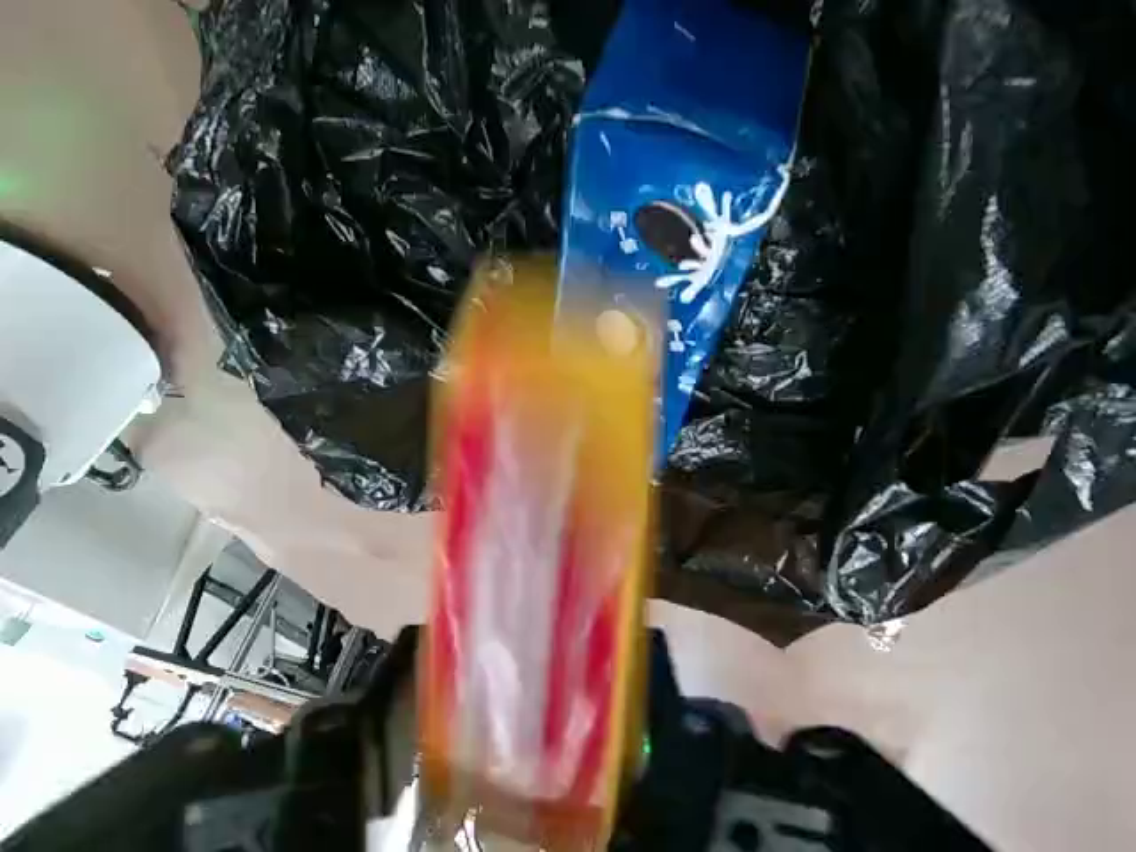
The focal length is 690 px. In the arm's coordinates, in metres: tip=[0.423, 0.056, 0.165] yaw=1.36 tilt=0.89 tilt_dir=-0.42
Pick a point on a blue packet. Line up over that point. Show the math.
Blue packet: at (684, 137)
Spot straight below the gripper: (631, 319)
Offset right in the picture: about 0.009 m
Offset up in the picture: about 0.059 m
Picture right, in the arm's axes = (cos(yaw), sin(yaw)) = (cos(1.36), sin(1.36)) = (0.209, 0.978)
Picture up, in the arm's axes = (-sin(yaw), cos(yaw)) = (-0.978, 0.209)
Move = offset right * picture right + offset up * picture up = 0.009 * (0.209, 0.978) + 0.059 * (-0.978, 0.209) = (-0.056, 0.021) m
New position = tip + move = (0.423, 0.056) + (-0.056, 0.021) = (0.367, 0.077) m
Distance to move = sqrt((-0.056)^2 + 0.021^2) = 0.060 m
Lined up already (within 0.02 m)? 0.060 >= 0.02, so no
